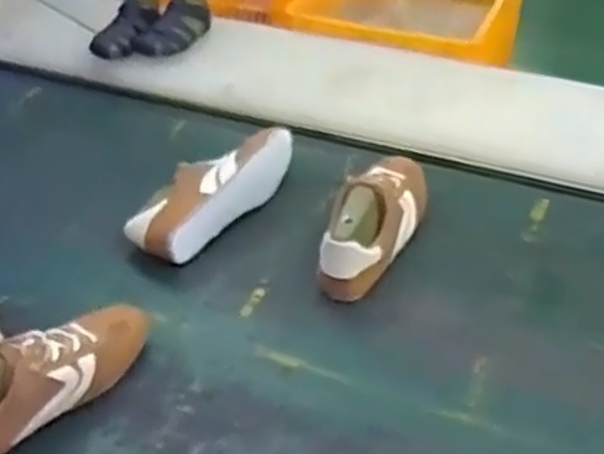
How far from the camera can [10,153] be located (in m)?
1.221

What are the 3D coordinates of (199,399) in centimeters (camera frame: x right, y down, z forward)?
(-10.2, 17.0, 84.0)

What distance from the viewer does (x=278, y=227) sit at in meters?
1.088

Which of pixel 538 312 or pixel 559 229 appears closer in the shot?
pixel 538 312

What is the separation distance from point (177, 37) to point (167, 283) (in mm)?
524

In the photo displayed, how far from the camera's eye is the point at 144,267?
1029 mm

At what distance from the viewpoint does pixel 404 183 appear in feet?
3.550

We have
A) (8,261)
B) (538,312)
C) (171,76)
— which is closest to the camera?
(538,312)

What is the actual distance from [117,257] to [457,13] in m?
1.499

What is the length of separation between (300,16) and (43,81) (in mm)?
604

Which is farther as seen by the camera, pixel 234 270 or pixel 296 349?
pixel 234 270

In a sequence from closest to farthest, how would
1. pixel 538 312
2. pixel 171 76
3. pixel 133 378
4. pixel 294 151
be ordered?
pixel 133 378 → pixel 538 312 → pixel 294 151 → pixel 171 76

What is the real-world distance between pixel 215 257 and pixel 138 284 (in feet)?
0.331

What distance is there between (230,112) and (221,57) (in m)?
0.100

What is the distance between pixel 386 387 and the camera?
850 mm

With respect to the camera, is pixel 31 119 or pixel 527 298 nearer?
pixel 527 298

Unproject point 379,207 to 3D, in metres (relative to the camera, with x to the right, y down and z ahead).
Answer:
(0.090, -0.023, 0.993)

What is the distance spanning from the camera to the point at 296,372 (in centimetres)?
86.6

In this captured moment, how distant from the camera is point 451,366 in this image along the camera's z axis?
2.931 feet

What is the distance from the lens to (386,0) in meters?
2.117

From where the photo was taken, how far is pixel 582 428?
0.869 m

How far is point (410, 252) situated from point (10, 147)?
606 millimetres

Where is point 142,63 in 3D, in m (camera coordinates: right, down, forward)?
(-0.257, -0.263, 1.360)
